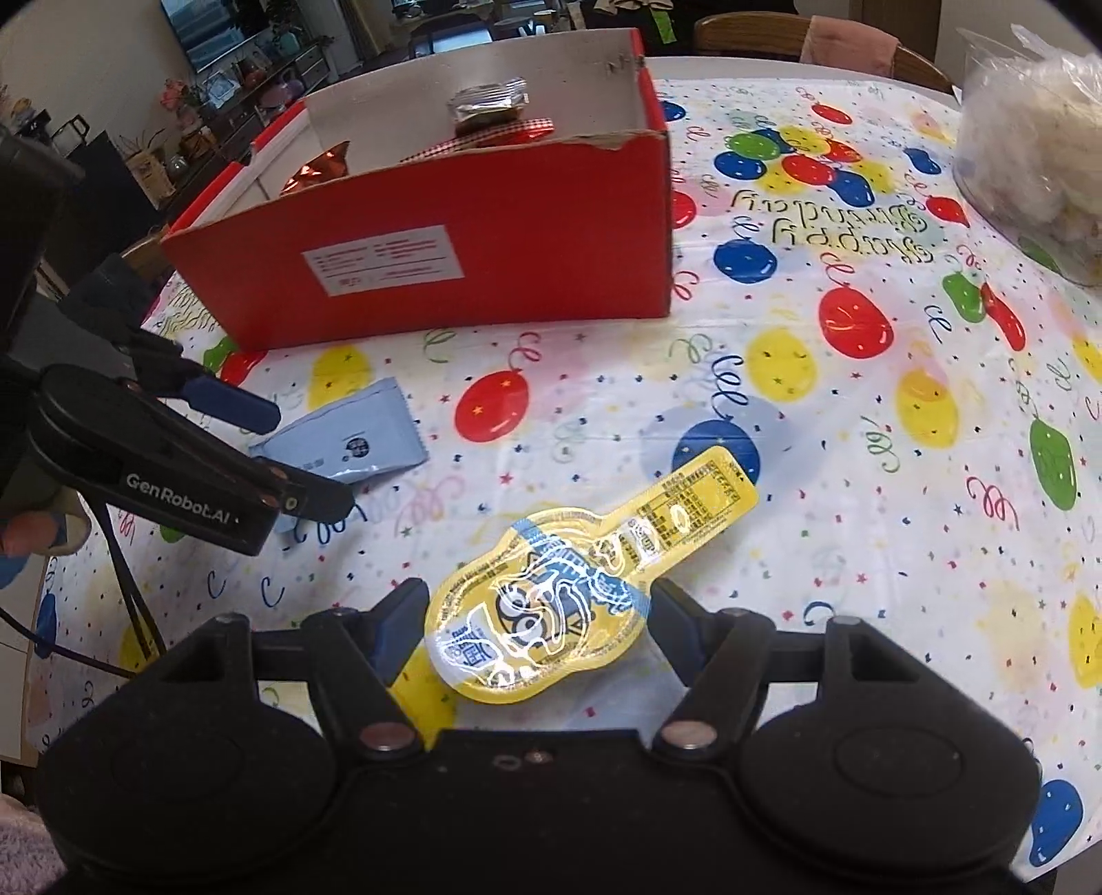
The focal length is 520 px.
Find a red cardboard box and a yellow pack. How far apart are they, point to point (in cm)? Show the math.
Red cardboard box: at (556, 228), depth ≈ 20.8 cm
Yellow pack: at (556, 601), depth ≈ 14.4 cm
Gap across the image ≈ 14.4 cm
Depth gap = 20.8 - 14.4 = 6.4 cm
Distance = √(gap across the image² + depth gap²) = √(14.4² + 6.4²) = 15.8 cm
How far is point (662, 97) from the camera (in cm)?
40.2
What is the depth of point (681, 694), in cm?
17.1
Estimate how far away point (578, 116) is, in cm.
33.2
